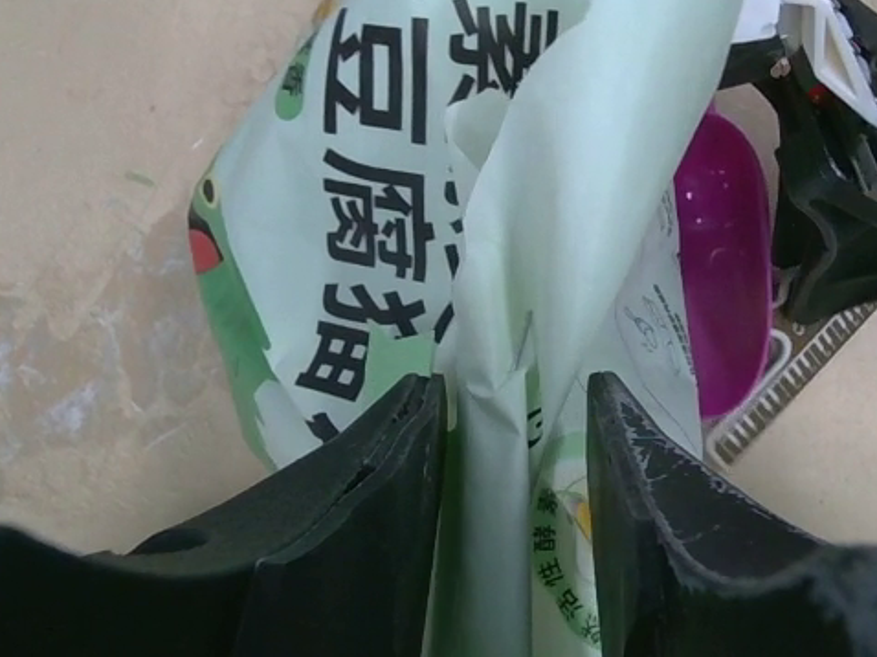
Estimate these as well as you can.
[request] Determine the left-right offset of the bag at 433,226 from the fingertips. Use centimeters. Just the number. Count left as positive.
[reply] 1.9
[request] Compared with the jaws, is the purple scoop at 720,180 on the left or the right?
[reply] right
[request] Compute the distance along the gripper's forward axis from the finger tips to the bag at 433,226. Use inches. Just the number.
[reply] 1.5
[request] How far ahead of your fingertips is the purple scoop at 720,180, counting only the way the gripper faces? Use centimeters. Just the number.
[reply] 16.4
